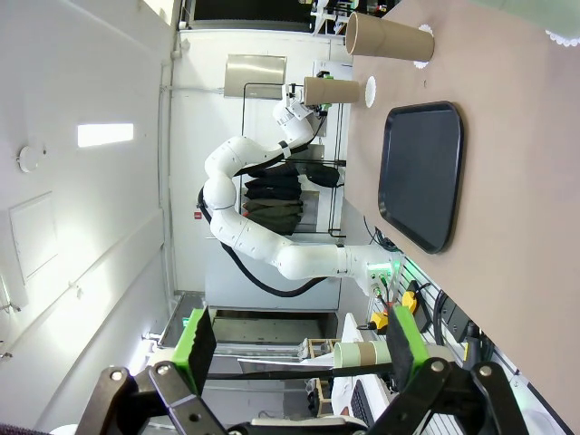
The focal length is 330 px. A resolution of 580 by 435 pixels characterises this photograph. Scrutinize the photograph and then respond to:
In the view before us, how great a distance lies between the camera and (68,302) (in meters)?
2.014

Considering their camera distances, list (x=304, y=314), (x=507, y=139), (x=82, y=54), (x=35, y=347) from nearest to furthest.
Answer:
(x=507, y=139) → (x=35, y=347) → (x=82, y=54) → (x=304, y=314)

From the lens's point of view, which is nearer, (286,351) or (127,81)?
(127,81)

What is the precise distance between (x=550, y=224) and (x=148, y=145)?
3.955 m

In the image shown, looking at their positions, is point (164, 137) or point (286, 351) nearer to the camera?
point (164, 137)

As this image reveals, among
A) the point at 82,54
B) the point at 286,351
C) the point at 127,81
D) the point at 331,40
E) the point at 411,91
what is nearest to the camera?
the point at 411,91

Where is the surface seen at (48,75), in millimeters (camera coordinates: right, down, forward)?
(-1651, -1044, 1605)

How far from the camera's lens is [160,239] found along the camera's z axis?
13.275ft

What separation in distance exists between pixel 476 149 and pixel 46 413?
8.758 ft

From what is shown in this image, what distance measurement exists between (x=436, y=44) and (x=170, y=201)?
4315 mm

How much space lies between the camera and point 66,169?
200.9 cm

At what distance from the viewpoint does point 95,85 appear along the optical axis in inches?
88.13

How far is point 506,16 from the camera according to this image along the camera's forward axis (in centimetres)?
30.5

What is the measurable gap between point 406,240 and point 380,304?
516mm

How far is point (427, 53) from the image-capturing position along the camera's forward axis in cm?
52.0

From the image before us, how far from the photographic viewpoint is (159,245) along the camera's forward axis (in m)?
4.053

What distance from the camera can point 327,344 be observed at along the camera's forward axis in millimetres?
3561

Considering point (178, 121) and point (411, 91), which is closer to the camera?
point (411, 91)

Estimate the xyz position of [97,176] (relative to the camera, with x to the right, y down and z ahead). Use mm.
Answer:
(-1690, -464, 2482)

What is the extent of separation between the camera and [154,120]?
3638 millimetres

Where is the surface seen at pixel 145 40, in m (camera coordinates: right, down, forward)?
(-1.665, -2.150, 3.034)

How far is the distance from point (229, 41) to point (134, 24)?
1.491 meters

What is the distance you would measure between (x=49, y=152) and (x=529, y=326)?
2.519 metres
